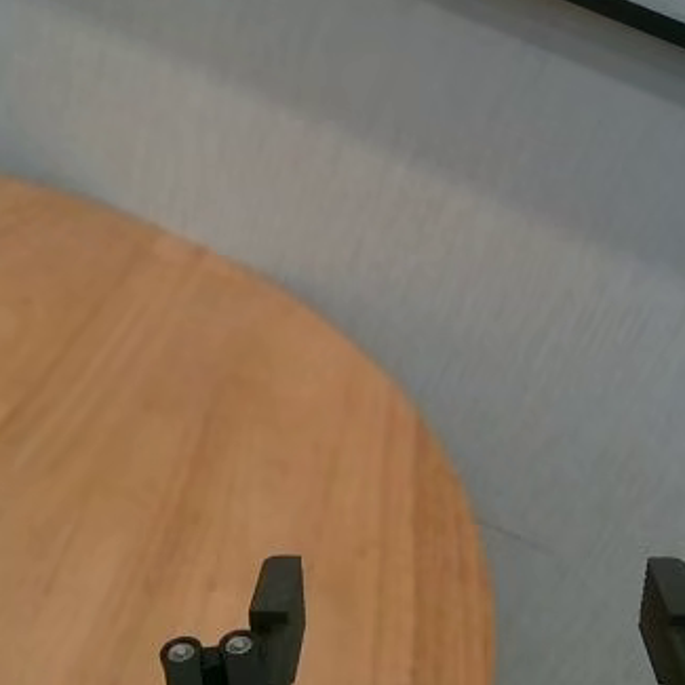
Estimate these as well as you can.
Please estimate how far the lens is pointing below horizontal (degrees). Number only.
28

